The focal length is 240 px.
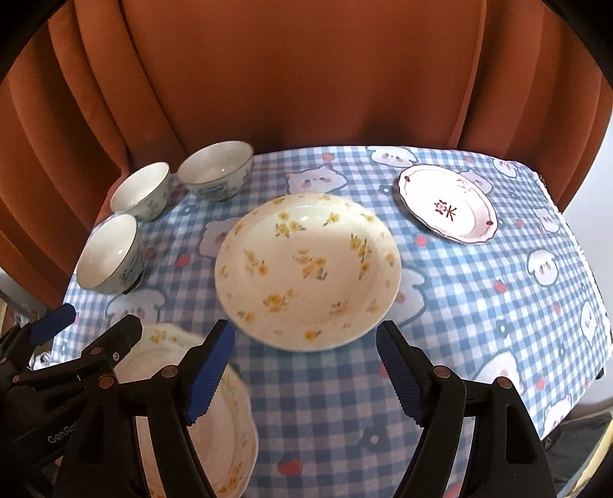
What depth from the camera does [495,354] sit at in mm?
202

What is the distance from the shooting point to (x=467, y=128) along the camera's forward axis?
0.390m

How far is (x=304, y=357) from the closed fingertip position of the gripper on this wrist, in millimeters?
115

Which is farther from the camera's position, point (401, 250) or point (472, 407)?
point (401, 250)

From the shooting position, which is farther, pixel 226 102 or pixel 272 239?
pixel 226 102

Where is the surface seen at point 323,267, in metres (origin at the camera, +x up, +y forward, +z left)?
(-0.006, 0.277, -0.022)

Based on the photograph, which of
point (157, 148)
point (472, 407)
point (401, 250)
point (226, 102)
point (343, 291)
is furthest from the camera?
point (157, 148)

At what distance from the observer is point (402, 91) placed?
1.080 ft

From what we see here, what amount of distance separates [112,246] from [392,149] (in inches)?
21.30

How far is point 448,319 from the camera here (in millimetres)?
236

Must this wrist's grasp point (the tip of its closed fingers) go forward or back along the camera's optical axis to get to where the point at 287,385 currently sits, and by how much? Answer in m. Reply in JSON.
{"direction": "forward", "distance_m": 0.082}

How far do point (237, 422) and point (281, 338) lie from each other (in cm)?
8.7

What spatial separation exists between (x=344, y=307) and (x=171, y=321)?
207mm

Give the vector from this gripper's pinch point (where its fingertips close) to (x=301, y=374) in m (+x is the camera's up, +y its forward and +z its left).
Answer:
(-0.075, 0.088, 0.004)

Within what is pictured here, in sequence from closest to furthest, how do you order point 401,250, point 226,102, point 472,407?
point 472,407
point 401,250
point 226,102

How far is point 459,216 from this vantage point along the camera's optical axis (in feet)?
1.039

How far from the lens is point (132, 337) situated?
0.354ft

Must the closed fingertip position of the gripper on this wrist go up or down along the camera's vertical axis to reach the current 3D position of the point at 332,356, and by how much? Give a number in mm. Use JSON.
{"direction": "down", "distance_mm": 58}

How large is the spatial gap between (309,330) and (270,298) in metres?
0.063

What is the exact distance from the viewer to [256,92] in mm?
324

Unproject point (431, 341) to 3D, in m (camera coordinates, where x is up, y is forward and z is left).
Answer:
(-0.087, 0.224, -0.141)

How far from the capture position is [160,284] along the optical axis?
11.20 inches

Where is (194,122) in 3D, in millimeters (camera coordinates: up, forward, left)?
(262, 350, 205)

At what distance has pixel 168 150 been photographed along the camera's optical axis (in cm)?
38.1

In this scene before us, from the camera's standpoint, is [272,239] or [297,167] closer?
[272,239]

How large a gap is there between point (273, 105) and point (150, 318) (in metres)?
0.395

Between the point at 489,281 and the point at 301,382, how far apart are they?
0.283m
